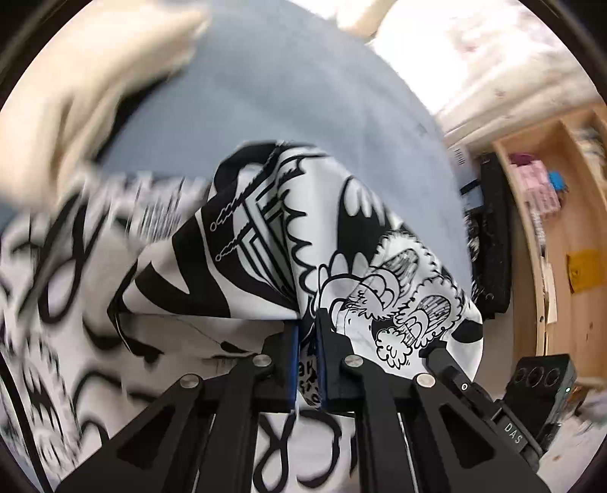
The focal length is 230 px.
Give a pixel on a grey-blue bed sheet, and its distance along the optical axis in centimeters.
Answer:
(273,95), 24.3 centimeters

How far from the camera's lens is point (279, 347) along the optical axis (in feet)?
0.299

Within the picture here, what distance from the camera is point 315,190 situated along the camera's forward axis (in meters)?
0.118

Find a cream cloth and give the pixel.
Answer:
(76, 95)

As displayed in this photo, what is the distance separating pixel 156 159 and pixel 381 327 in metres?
0.218

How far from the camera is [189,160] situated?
17.2 cm

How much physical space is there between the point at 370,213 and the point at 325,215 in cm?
2.8

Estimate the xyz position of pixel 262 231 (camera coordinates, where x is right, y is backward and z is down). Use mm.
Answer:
(-21, -121, -14)

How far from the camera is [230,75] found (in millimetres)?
211

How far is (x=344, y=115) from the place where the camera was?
12.63 inches

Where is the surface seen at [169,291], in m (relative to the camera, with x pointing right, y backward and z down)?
(-0.073, -0.111, 0.018)

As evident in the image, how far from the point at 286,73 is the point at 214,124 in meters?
0.168

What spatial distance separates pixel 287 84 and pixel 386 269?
28.9cm

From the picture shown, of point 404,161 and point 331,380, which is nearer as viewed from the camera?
point 331,380

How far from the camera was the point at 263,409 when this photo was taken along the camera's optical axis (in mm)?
66

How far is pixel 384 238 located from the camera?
130 millimetres

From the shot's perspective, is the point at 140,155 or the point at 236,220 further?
the point at 140,155

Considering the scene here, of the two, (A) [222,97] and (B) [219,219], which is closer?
(B) [219,219]

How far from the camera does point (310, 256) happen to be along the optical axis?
116 mm
